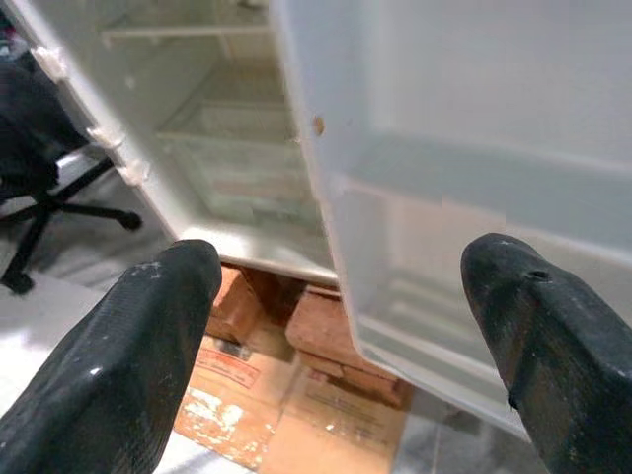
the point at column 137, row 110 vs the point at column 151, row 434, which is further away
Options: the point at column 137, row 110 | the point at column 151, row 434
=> the point at column 137, row 110
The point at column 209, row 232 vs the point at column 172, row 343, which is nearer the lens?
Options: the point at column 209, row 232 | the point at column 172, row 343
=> the point at column 172, row 343
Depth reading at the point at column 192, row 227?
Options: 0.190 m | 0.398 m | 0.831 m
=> 0.831 m
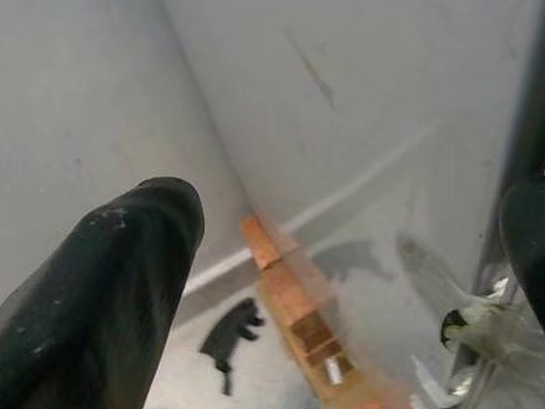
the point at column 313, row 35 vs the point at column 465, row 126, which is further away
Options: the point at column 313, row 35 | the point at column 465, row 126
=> the point at column 313, row 35
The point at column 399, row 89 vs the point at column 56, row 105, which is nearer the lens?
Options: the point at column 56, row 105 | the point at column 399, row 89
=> the point at column 399, row 89
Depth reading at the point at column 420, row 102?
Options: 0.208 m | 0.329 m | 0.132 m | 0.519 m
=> 0.132 m
